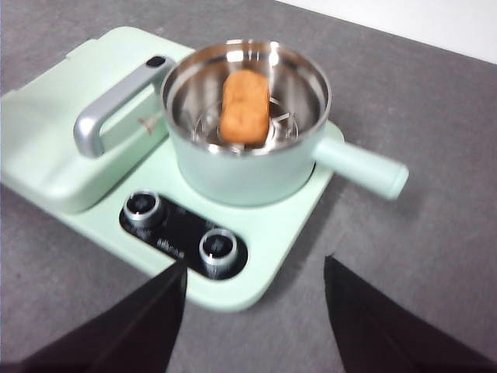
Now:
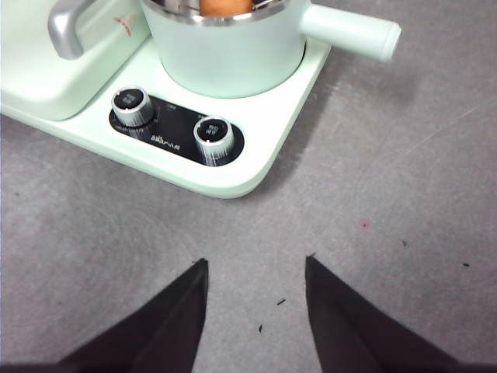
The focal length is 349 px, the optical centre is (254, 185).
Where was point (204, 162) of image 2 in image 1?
[207, 274]
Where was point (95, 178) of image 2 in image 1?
[97, 267]
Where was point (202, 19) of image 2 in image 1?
[218, 150]
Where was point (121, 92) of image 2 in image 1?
[135, 195]
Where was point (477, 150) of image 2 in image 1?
[478, 279]
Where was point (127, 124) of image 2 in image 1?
[136, 225]
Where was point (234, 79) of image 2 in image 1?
[245, 193]
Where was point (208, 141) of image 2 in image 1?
[212, 255]
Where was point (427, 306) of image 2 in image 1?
out of view
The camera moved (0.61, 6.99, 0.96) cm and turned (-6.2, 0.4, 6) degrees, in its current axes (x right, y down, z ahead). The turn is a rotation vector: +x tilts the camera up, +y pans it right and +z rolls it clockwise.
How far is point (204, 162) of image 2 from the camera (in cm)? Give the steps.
Match in image 1: (207, 274)
Lens distortion: small
With the camera's turn undone = (207, 274) rotated by (6.2, -0.4, -6) degrees = (213, 239)
Parallax in y = 239 − 162 = 77 px
Pixels from centre = 239 − 185 = 54 px
Depth = (focal length × move down − pixels from centre × move ahead) ÷ parallax = (349 × 6.99 − 54 × 0.96) ÷ 77 = (2439.51 − 51.84) ÷ 77 = 2387.67 ÷ 77 = 31.0 cm
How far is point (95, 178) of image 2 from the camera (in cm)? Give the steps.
Match in image 1: (97, 267)
Lens distortion: small
With the camera's turn undone = (97, 267) rotated by (6.2, -0.4, -6) degrees = (105, 244)
Parallax in y = 244 − 178 = 66 px
Pixels from centre = 244 − 185 = 59 px
Depth = (focal length × move down − pixels from centre × move ahead) ÷ parallax = (349 × 6.99 − 59 × 0.96) ÷ 66 = (2439.51 − 56.64) ÷ 66 = 2382.87 ÷ 66 = 36.1 cm
